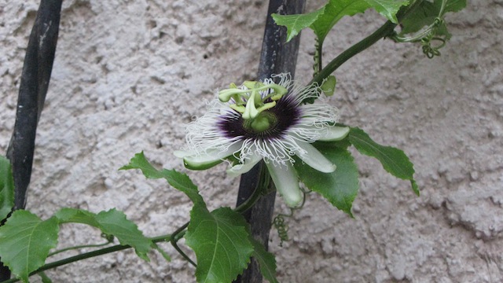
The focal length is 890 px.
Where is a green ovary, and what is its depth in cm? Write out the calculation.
Location: (261, 123)
Edge pixels: (244, 126), (276, 118)
Apparent span = sqrt((276 - 244)**2 + (126 - 118)**2) = 33 px
True span ~ 1.4 cm
Depth = focal length * true span / apparent span = 890 * 1.4 / 33 = 37.8 cm
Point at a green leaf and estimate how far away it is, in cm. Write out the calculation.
Location: (110, 227)
Edge pixels: (61, 208), (153, 244)
Apparent span = sqrt((153 - 61)**2 + (244 - 208)**2) = 99 px
True span ~ 4.4 cm
Depth = focal length * true span / apparent span = 890 * 4.4 / 99 = 39.6 cm
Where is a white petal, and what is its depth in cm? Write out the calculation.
Location: (207, 157)
Edge pixels: (185, 163), (240, 147)
Apparent span = sqrt((240 - 185)**2 + (163 - 147)**2) = 57 px
True span ~ 2.4 cm
Depth = focal length * true span / apparent span = 890 * 2.4 / 57 = 37.5 cm
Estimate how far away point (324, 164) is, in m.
0.364
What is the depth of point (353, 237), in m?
0.477
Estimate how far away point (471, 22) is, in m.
0.481
